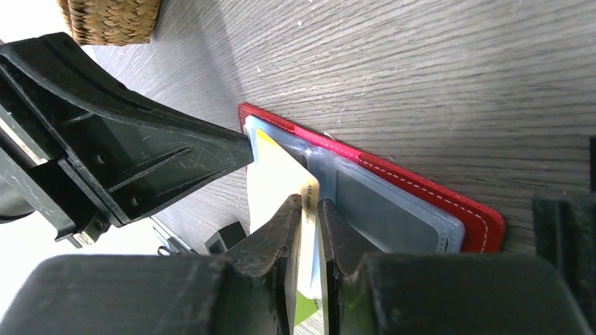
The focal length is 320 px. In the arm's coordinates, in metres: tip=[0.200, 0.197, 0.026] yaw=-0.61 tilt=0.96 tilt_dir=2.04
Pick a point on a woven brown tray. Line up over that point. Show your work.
Woven brown tray: pixel (109, 16)
Where the gripper would land: (334, 194)
Gap right in the image ~ -0.189 m
Gap up in the image ~ 0.075 m
Image right, in the arm's axes = (cos(yaw), sin(yaw)) = (cos(-0.61), sin(-0.61)) = (0.820, -0.573)
Image up, in the arm's axes = (-sin(yaw), cos(yaw)) = (0.573, 0.820)
Move = gap right * image right + gap up * image up = -0.189 * (0.820, -0.573) + 0.075 * (0.573, 0.820) = (-0.112, 0.170) m
New position = tip + move = (0.200, 0.197) + (-0.112, 0.170) = (0.088, 0.367) m
Distance to move = sqrt((-0.112)**2 + 0.170**2) = 0.204 m
Lined up already (within 0.02 m)? 0.204 >= 0.02, so no
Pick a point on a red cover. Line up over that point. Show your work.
Red cover: pixel (482, 220)
Where the gripper would land: (334, 194)
Gap right in the image ~ 0.069 m
Gap up in the image ~ 0.025 m, ignoring height (the point only appears below the landing spot because of the viewpoint)
Image right, in the arm's axes = (cos(yaw), sin(yaw)) = (cos(-0.61), sin(-0.61)) = (0.820, -0.573)
Image up, in the arm's axes = (-sin(yaw), cos(yaw)) = (0.573, 0.820)
Move = gap right * image right + gap up * image up = 0.069 * (0.820, -0.573) + 0.025 * (0.573, 0.820) = (0.071, -0.019) m
New position = tip + move = (0.200, 0.197) + (0.071, -0.019) = (0.271, 0.178) m
Distance to move = sqrt(0.071**2 + (-0.019)**2) = 0.073 m
Lined up already (within 0.02 m)? 0.073 >= 0.02, so no
